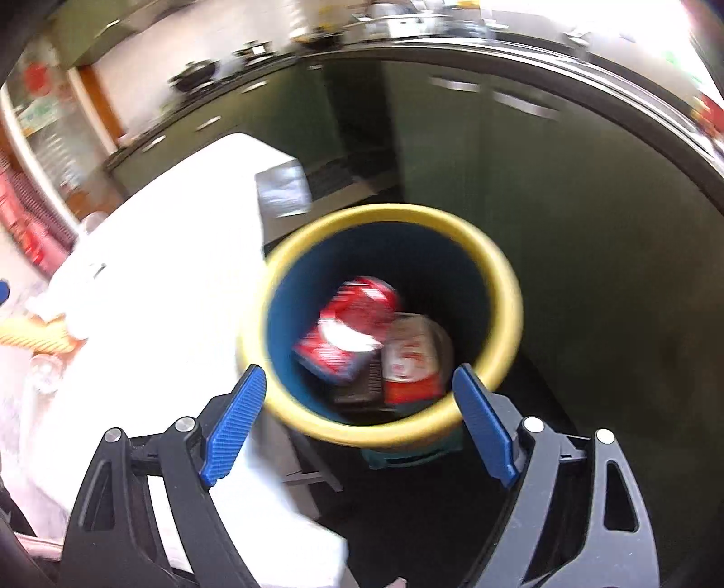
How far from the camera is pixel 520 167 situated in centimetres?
41.2

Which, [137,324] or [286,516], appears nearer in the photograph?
[286,516]

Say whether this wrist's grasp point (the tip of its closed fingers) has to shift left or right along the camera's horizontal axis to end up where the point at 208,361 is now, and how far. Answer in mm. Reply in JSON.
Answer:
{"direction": "left", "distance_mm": 112}

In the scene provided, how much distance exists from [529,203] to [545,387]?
1.790 ft

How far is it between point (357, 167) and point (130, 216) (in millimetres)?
1168

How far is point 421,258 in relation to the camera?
0.295 m

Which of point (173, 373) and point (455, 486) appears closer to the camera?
point (173, 373)

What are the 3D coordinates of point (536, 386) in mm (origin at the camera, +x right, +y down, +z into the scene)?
(523, 260, 670)

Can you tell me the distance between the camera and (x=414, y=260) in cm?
30.4

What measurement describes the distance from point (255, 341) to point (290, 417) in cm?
7.7

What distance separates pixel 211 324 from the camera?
0.662ft

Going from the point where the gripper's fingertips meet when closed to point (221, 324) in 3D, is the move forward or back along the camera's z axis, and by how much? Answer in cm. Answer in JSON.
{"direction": "forward", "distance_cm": 8.5}

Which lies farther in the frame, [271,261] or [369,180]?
[369,180]

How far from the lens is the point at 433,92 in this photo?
49.8cm

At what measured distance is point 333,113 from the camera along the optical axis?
1.211 meters

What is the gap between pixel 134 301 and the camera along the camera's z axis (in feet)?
0.745

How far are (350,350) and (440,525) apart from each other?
661 mm

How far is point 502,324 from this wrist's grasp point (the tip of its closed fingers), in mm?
114

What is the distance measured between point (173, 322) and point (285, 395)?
0.370 feet

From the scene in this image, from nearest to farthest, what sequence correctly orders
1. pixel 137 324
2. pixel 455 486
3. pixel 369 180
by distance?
pixel 137 324, pixel 455 486, pixel 369 180

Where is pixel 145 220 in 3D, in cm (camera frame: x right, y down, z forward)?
(-35.0, -12.7, 34.7)

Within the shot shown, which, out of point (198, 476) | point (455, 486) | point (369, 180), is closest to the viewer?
point (198, 476)

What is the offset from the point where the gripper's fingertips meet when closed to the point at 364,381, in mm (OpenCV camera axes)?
(6, 55, 165)

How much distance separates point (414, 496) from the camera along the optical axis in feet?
1.993

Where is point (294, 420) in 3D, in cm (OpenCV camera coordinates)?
(-4.3, 8.2, 17.1)

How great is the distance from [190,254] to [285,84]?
1.451 metres

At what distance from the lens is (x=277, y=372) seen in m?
0.223
